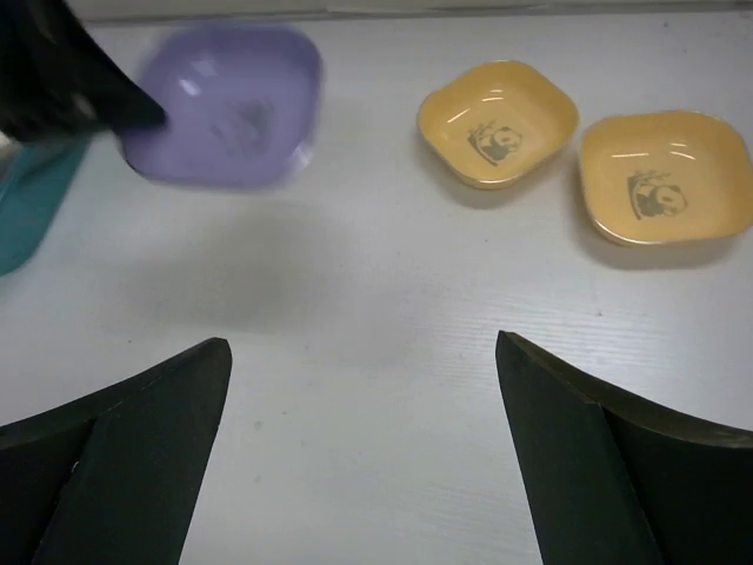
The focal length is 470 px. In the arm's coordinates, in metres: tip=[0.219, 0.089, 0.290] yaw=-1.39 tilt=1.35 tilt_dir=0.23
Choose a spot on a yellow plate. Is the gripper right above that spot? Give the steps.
Yellow plate: pixel (500, 118)
Spot straight below the gripper: (432, 453)
Gap right in the picture ≈ 0.095 m
Gap up in the picture ≈ 0.344 m
Picture right, in the arm's axes = (cos(yaw), sin(yaw)) = (cos(-1.39), sin(-1.39)) = (0.180, -0.984)
Picture up, in the arm's axes = (-sin(yaw), cos(yaw)) = (0.984, 0.180)
Move = gap right × picture right + gap up × picture up = 0.095 × (0.180, -0.984) + 0.344 × (0.984, 0.180) = (0.356, -0.032) m
New position = tip + move = (0.219, 0.089) + (0.356, -0.032) = (0.575, 0.057) m
Length of the move = √(0.356² + (-0.032)²) = 0.357 m
Lined up (within 0.02 m)? 0.357 ≥ 0.02, so no
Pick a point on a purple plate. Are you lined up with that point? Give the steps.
Purple plate: pixel (237, 88)
Spot straight below the gripper: (432, 453)
Gap right in the picture ≈ -0.125 m
Gap up in the picture ≈ 0.252 m
Picture right, in the arm's axes = (cos(yaw), sin(yaw)) = (cos(-1.39), sin(-1.39)) = (0.180, -0.984)
Picture up, in the arm's axes = (-sin(yaw), cos(yaw)) = (0.984, 0.180)
Move = gap right × picture right + gap up × picture up = -0.125 × (0.180, -0.984) + 0.252 × (0.984, 0.180) = (0.225, 0.168) m
New position = tip + move = (0.219, 0.089) + (0.225, 0.168) = (0.444, 0.257) m
Length of the move = √(0.225² + 0.168²) = 0.281 m
Lined up (within 0.02 m)? 0.281 ≥ 0.02, so no
